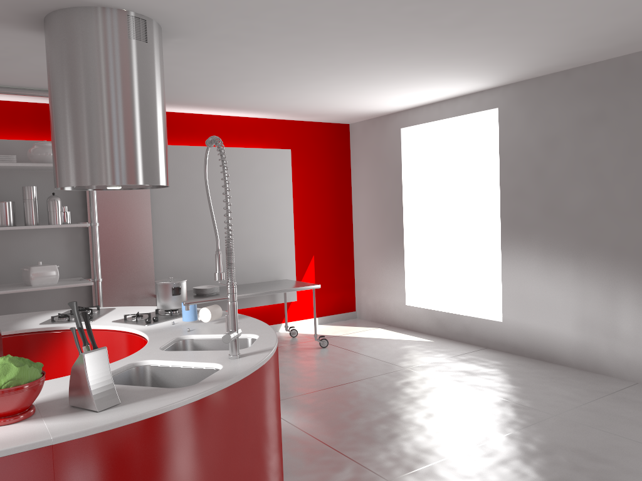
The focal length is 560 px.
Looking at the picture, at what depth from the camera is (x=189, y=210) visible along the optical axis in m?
5.87

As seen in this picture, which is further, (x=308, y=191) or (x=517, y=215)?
(x=308, y=191)

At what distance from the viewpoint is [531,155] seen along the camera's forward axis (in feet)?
16.8

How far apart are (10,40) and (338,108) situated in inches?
136

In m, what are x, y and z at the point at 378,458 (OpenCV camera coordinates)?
(0.34, 1.28, 3.27)

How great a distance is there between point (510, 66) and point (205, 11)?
2676 millimetres

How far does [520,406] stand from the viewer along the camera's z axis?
159 inches

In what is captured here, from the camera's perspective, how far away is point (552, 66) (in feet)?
15.2

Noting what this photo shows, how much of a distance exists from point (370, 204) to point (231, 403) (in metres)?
5.32

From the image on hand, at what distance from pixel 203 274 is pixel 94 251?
1251mm

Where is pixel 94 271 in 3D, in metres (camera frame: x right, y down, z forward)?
(-2.05, 0.28, 5.05)

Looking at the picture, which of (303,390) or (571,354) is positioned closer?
(303,390)

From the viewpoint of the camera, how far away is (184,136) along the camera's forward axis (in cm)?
613

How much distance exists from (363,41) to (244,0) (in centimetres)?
106

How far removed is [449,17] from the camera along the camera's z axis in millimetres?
3337

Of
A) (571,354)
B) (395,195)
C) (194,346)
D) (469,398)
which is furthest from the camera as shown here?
(395,195)

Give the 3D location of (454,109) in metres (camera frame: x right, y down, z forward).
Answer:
(1.40, -1.38, 5.85)

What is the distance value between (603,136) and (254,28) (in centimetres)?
298

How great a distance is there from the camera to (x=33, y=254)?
199 inches

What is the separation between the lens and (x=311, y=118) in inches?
269

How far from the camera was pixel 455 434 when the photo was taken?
357 cm

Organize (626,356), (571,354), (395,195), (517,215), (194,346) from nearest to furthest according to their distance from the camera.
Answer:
(194,346), (626,356), (571,354), (517,215), (395,195)

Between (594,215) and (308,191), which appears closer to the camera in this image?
(594,215)
